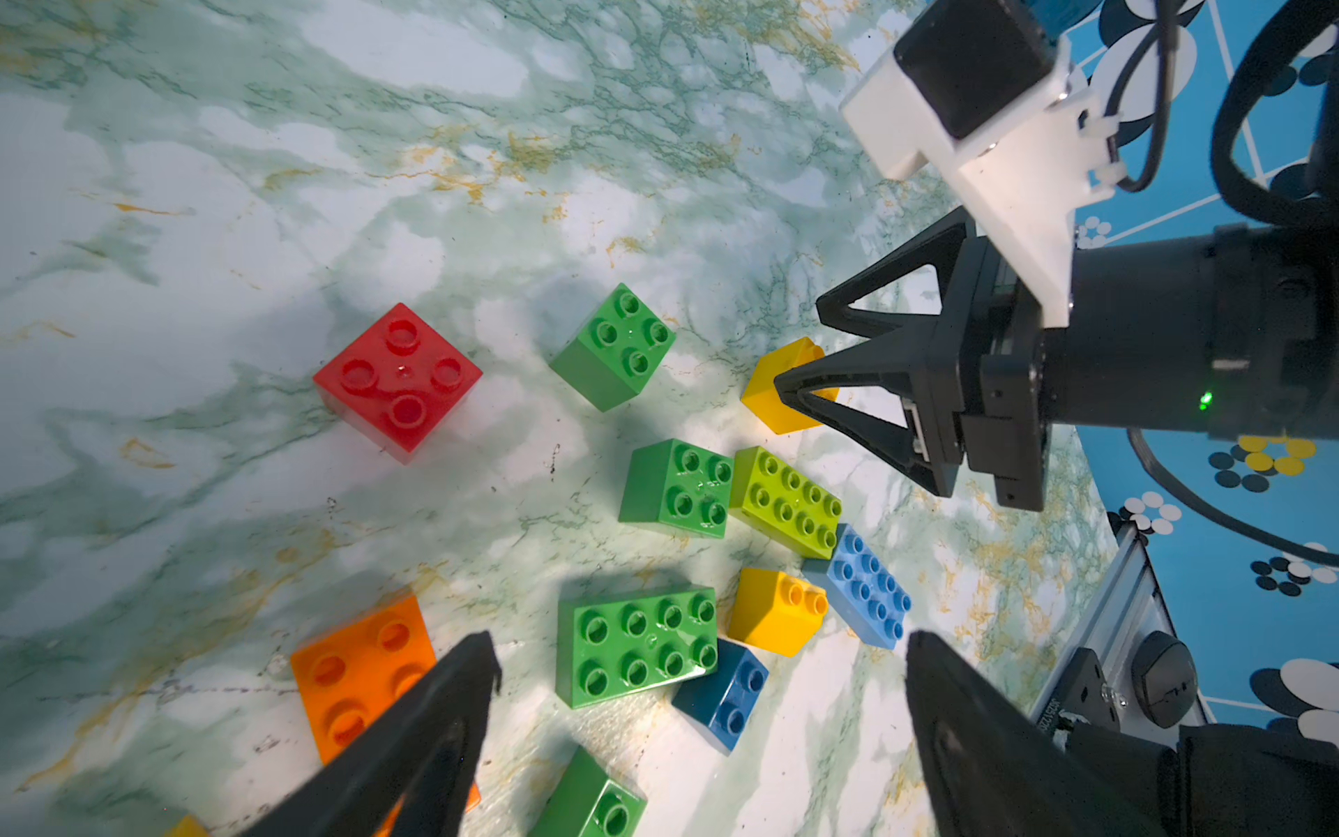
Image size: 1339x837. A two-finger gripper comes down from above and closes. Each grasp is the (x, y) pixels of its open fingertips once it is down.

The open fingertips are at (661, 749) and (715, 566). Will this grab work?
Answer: Yes

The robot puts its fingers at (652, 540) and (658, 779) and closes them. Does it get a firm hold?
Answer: No

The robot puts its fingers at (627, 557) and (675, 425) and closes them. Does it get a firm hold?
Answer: Yes

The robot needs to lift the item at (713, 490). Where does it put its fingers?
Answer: [[640, 404], [691, 581]]

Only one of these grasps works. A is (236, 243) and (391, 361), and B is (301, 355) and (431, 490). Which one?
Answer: B

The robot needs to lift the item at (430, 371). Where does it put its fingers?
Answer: [[330, 338], [467, 448]]

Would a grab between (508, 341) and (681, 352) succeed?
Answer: Yes

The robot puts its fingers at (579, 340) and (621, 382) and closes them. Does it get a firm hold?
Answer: No

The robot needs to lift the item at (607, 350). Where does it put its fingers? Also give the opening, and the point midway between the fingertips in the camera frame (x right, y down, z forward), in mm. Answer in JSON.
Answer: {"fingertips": [[556, 312], [649, 399]], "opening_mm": 54, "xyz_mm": [-38, -15, 208]}

